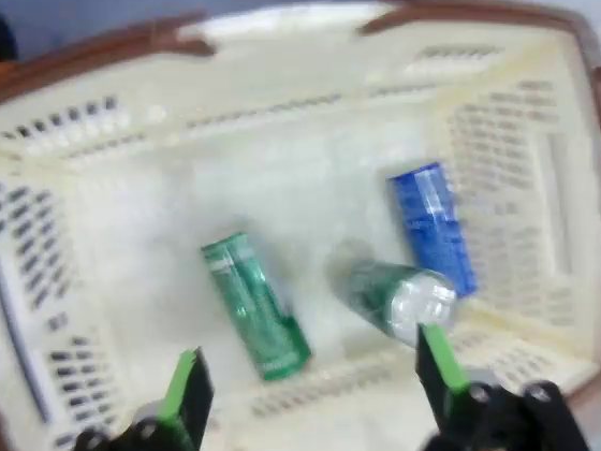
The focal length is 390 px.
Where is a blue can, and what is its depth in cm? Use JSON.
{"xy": [435, 224], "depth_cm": 32.5}
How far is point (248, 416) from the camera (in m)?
0.315
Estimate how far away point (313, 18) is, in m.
0.151
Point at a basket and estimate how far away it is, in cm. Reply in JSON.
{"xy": [85, 184], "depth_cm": 30.6}
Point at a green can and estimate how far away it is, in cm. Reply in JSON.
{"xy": [254, 306], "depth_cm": 30.9}
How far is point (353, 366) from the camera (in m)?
0.358
